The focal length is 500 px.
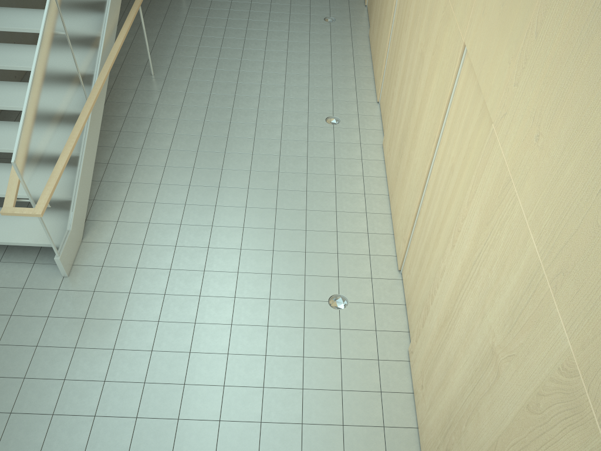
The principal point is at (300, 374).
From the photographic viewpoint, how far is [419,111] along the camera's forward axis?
4274mm

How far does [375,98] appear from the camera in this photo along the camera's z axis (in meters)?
6.68

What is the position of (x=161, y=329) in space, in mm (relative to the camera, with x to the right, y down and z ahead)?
(-1223, -401, 4377)

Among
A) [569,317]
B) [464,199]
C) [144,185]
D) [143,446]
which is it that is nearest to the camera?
[569,317]

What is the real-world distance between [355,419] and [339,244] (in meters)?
2.02

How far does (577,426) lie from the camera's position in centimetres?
178

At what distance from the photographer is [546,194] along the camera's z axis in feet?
6.77

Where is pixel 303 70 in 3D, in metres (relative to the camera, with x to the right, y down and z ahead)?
(0.05, -4.27, 7.01)

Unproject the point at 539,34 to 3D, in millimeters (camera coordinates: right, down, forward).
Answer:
(1045, -1487, 2179)

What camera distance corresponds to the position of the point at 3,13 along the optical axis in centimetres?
551

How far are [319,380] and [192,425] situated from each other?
1.09 m

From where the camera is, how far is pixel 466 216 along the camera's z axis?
3.01 meters

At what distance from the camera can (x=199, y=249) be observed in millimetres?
4947

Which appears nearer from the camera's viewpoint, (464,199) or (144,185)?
(464,199)

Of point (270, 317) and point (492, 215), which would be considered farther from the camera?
point (270, 317)

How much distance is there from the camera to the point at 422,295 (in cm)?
408

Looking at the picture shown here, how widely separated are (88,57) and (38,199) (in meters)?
1.92

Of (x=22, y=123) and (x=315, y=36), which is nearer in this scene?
(x=22, y=123)

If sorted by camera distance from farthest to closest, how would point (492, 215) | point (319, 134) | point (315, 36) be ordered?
point (315, 36) > point (319, 134) > point (492, 215)

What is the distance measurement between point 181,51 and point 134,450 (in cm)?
627

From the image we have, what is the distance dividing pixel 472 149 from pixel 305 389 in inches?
82.3

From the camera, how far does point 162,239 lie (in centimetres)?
500

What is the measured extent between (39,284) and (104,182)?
1.55 m
